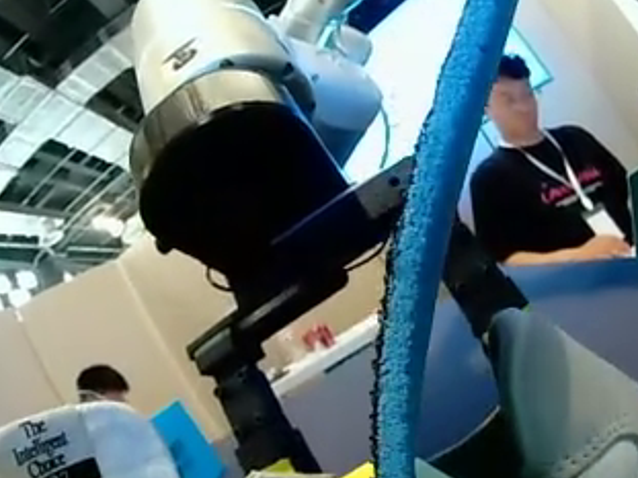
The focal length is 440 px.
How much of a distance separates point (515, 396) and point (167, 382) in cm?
282.4

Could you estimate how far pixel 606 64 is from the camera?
6.629 ft

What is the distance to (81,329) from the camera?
7.748 ft

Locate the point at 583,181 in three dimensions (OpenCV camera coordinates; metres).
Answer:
(0.753, -0.190, 1.085)

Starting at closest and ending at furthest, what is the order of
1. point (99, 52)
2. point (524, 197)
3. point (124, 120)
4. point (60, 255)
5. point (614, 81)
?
point (524, 197), point (614, 81), point (99, 52), point (124, 120), point (60, 255)

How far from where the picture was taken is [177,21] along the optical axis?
0.782 ft

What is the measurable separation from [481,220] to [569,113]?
53.51 inches

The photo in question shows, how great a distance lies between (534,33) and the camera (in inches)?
81.22

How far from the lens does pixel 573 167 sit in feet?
3.651

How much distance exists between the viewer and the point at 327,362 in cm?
169.5

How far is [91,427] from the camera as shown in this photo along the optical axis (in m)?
0.128

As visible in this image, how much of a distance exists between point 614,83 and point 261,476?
2.740m

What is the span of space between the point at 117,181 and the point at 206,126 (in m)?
6.971

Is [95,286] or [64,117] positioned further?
[64,117]

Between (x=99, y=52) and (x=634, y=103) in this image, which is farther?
(x=99, y=52)

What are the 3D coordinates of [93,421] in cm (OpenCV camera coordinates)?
(-8.3, 6.0, 12.9)

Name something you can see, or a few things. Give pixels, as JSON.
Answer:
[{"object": "insole", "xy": [396, 390]}]

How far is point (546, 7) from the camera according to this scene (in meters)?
2.084
